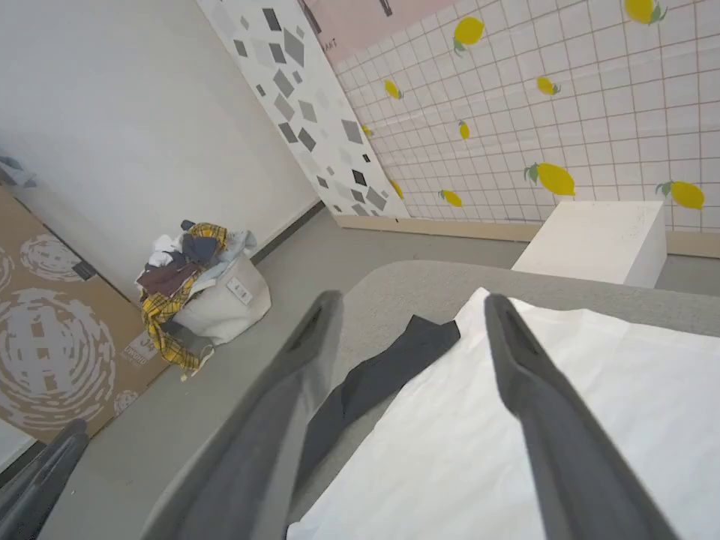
What's the depth to the spot at pixel x=399, y=100, in feet? Reply in plain English. That's 3.3 ft.
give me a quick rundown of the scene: The gripper is over a grey rounded surface with a white cloth and a dark strip of fabric on it. Behind it are a lemon-print partition and a white boxy object, and a full basket of clothes sits on the grey floor to the left near a printed carton.
How much distance separates the camera from the spot at pixel x=460, y=287, in feet? Reply in plain English. It's about 1.5 ft away.
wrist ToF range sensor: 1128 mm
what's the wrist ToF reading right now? The wrist ToF sensor reads 1128 mm.
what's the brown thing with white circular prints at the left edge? a cardboard box
Quick one: depth of the laundry basket near x=212, y=293, in feet? Reply in plain English. Depth: 4.7 ft.
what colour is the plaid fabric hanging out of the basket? It's yellow and black.
Okay, how far behind the white cloth near x=634, y=420 does the big cardboard box near x=12, y=299 sit, in feet? Reply in plain English. 3.5 ft behind.
